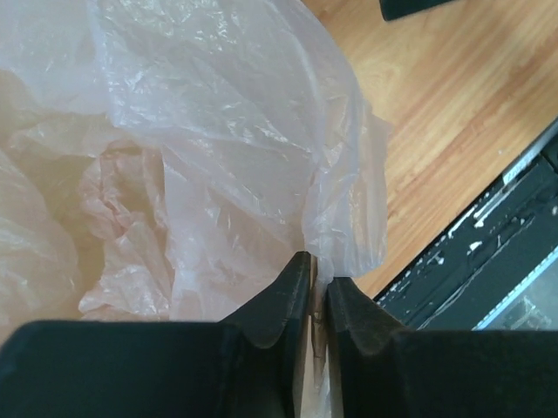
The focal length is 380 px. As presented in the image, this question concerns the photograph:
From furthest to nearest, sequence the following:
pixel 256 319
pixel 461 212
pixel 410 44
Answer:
pixel 461 212
pixel 410 44
pixel 256 319

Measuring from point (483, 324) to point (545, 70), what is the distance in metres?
0.31

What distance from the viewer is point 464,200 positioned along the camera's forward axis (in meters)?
0.41

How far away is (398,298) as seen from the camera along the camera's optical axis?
438 millimetres

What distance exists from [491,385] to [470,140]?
1.409ft

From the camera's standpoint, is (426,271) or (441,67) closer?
(441,67)

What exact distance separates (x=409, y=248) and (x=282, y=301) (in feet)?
1.20

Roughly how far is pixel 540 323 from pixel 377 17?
1.377 feet

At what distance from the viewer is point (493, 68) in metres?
0.38

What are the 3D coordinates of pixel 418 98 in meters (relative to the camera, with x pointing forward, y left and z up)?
(0.390, -0.149, 0.118)

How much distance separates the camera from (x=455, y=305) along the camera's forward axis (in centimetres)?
43.8

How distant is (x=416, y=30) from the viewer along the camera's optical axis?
0.38m

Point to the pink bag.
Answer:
(203, 130)

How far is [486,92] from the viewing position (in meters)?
0.39

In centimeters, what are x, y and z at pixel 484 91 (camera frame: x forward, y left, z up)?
(38.9, -22.5, 12.9)

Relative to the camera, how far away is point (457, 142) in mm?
400

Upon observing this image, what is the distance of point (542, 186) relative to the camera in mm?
410

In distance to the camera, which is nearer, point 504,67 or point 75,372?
point 75,372
